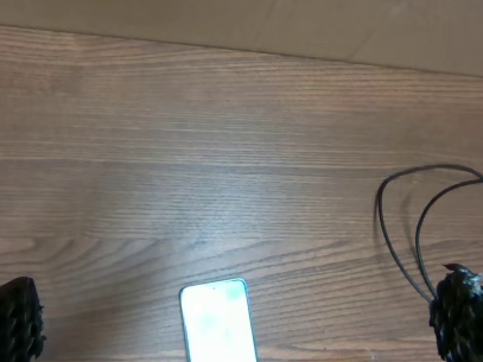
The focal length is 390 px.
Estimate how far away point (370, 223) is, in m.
0.507
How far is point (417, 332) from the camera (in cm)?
48.3
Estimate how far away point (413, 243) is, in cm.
51.4
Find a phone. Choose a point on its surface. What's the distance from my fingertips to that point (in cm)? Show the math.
Where the fingertips would meet: at (222, 298), depth ~ 9.5 cm
Phone: at (221, 349), depth ~ 42.2 cm
Ahead = object depth - fingertip depth = 42.2 - 9.5 = 32.7 cm
Right of the fingertips ~ -0.5 cm
Down from the fingertips ~ 17.2 cm
Distance = sqrt(ahead**2 + right**2 + down**2) = sqrt(32.7**2 + (-0.5)**2 + 17.2**2) = 37.0 cm
